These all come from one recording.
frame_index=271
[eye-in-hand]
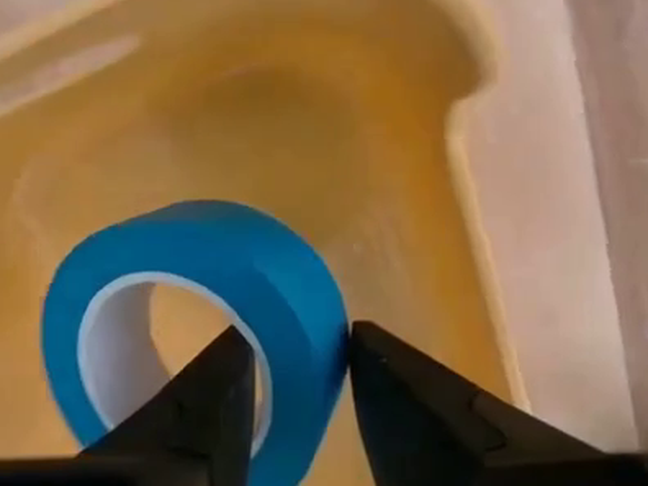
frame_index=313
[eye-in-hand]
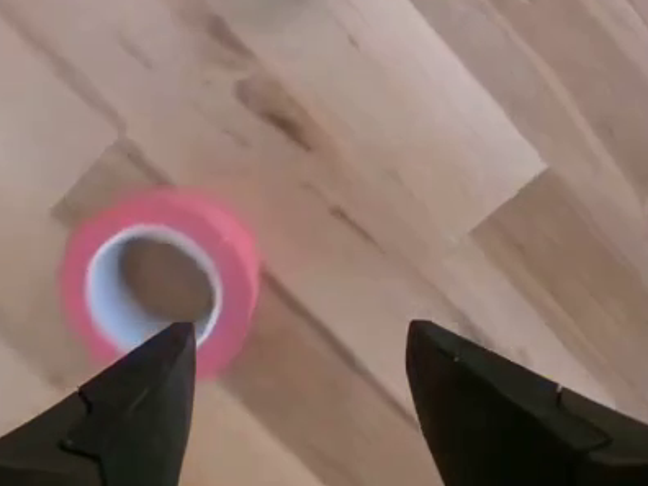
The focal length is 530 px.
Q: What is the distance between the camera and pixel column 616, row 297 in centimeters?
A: approx. 18 cm
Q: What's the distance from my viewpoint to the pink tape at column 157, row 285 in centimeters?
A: approx. 18 cm
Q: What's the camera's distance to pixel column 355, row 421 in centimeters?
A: approx. 19 cm
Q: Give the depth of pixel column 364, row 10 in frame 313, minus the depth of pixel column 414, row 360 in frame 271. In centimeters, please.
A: 7 cm
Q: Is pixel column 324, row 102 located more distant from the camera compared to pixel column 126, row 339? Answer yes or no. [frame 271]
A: yes
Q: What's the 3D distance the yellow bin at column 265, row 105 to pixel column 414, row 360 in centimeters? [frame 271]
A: approx. 9 cm
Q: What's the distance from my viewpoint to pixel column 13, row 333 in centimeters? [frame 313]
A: approx. 18 cm
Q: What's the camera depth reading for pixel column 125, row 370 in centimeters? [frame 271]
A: approx. 11 cm
